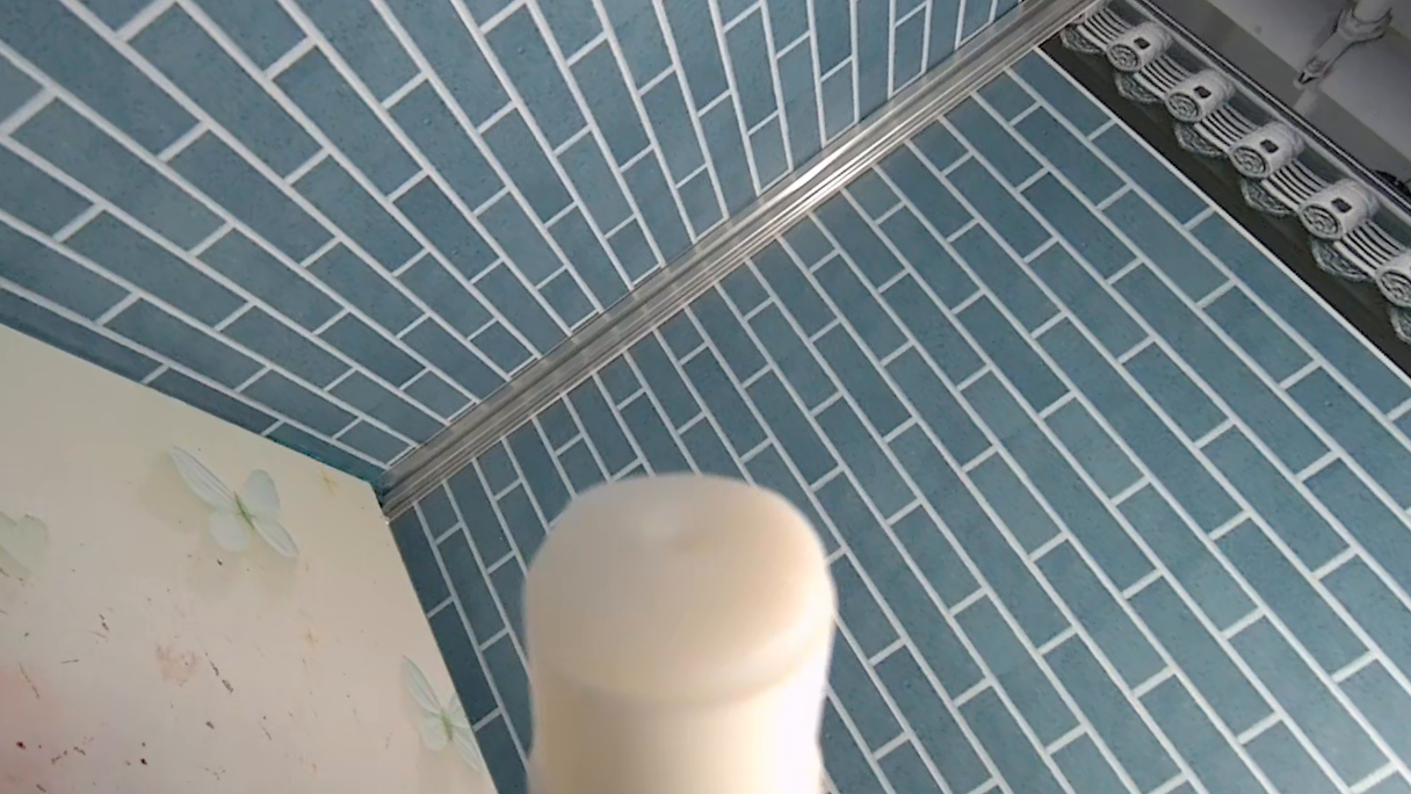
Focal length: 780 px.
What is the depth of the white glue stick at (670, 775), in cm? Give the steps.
Actual size ≈ 2.6 cm
Edge pixels: (529, 775), (822, 775)
Apparent size = 822 - 529 = 293 px
Distance = focal length × actual size / apparent size = 780 × 2.6 / 293 = 6.9 cm
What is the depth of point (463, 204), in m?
0.626
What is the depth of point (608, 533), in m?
0.067
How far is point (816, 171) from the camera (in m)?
0.818
